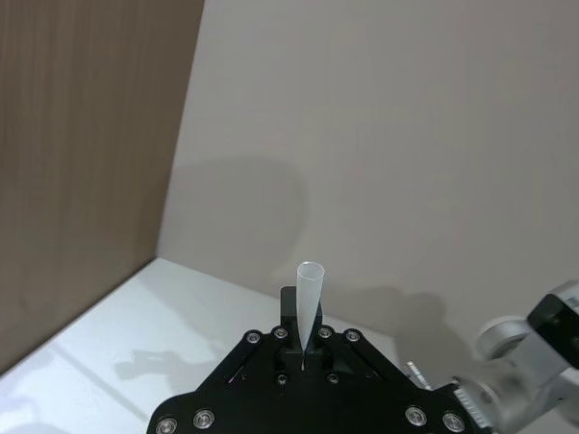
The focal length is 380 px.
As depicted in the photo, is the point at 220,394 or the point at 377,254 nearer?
the point at 220,394

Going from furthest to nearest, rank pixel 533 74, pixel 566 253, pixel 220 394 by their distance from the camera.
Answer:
1. pixel 566 253
2. pixel 533 74
3. pixel 220 394

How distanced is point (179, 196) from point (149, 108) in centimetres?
18.6

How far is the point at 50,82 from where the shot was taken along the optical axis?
37.5 centimetres

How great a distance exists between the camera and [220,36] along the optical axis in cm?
62.2

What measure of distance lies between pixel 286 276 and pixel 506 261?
39.7cm

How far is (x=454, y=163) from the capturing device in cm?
62.5

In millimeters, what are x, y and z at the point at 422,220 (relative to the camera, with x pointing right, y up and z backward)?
(237, -6, -677)

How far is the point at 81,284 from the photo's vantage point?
586 mm

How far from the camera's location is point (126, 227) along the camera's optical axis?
67.2 centimetres

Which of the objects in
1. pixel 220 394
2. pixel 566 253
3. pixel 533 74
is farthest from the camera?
pixel 566 253

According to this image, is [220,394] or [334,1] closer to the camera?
[220,394]

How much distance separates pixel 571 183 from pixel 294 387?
0.644 meters

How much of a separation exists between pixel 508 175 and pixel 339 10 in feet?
1.214

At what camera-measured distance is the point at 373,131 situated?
63.9cm

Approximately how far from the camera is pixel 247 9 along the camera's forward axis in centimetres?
59.3

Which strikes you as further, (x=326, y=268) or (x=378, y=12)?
(x=326, y=268)

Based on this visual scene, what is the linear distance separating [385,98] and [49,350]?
23.46 inches

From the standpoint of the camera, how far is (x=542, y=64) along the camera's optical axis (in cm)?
53.4

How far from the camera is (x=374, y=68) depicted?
58.8 centimetres

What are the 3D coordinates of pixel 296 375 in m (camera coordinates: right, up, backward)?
(0.003, -0.057, -0.135)

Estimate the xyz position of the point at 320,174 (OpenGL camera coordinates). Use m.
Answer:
(0.056, 0.076, -0.678)

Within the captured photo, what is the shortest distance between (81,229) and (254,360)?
49.3 cm
